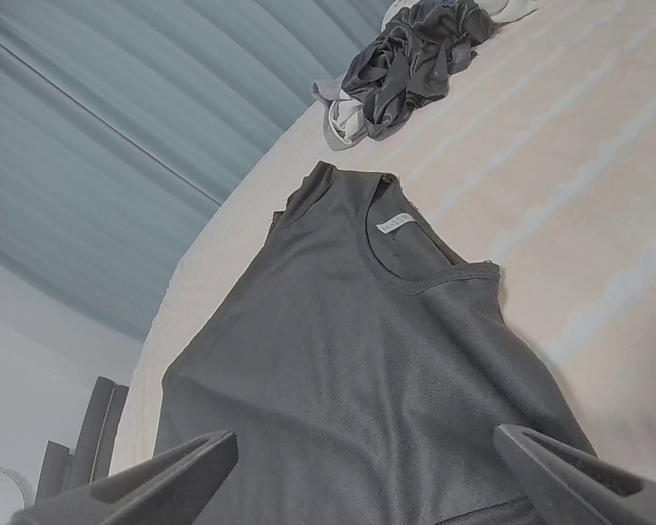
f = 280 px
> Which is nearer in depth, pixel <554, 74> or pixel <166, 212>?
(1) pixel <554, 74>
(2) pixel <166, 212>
(1) pixel <554, 74>
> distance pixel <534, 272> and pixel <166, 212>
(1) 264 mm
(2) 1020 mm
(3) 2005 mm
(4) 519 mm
(3) 2005 mm
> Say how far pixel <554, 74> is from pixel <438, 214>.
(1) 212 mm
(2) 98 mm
(1) 212 mm
